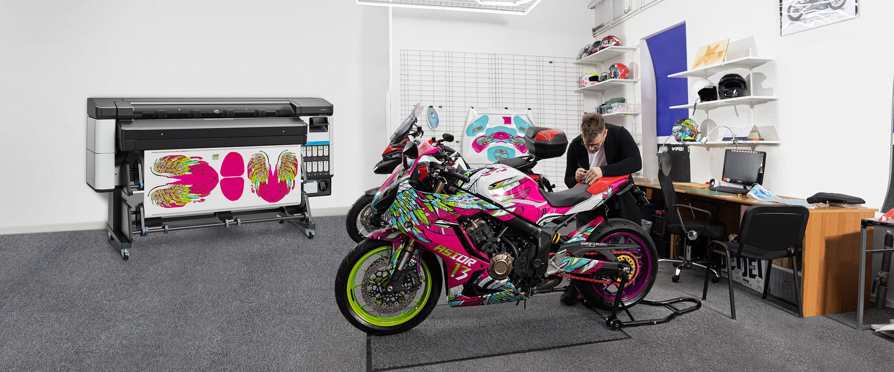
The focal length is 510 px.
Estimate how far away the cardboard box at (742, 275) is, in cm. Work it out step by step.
Edge pixels: (720, 269), (764, 275)
Physical size ~ 29.5 cm
Size in pixels = sqrt((764 - 720)**2 + (275 - 269)**2) = 44 px
Depth = focal length * physical size / size in pixels = 510 * 29.5 / 44 = 341.9 cm
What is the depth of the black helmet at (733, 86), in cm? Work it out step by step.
Edge pixels: (717, 86), (747, 86)
Physical size ~ 22.2 cm
Size in pixels = 747 - 717 = 30 px
Depth = focal length * physical size / size in pixels = 510 * 22.2 / 30 = 377.4 cm
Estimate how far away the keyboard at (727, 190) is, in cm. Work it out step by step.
Edge pixels: (709, 187), (748, 191)
Physical size ~ 27.5 cm
Size in pixels = sqrt((748 - 709)**2 + (191 - 187)**2) = 39 px
Depth = focal length * physical size / size in pixels = 510 * 27.5 / 39 = 359.6 cm
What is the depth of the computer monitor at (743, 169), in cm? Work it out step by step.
Edge pixels: (723, 167), (764, 167)
Physical size ~ 30.6 cm
Size in pixels = 764 - 723 = 41 px
Depth = focal length * physical size / size in pixels = 510 * 30.6 / 41 = 380.6 cm
